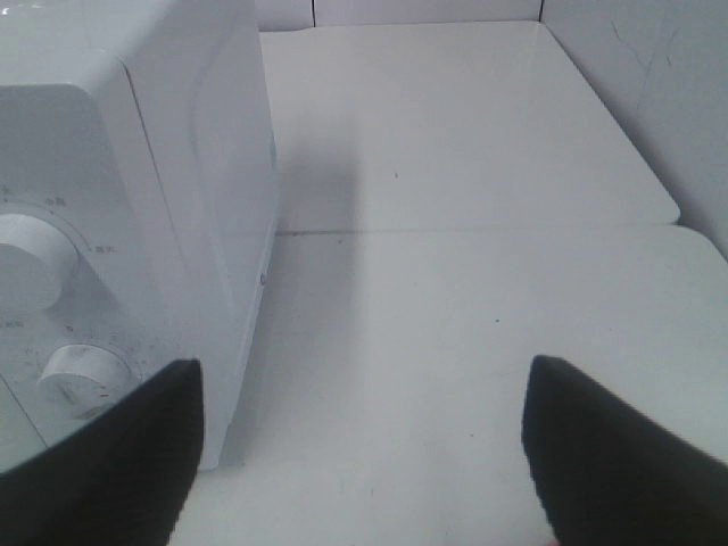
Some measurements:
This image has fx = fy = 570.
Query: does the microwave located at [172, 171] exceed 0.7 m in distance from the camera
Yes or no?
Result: No
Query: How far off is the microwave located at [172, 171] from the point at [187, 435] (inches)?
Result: 7 in
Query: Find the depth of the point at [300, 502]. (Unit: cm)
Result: 34 cm
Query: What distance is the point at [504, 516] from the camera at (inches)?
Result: 13 in
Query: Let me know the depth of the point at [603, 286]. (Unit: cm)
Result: 48 cm
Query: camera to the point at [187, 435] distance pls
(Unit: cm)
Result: 11 cm
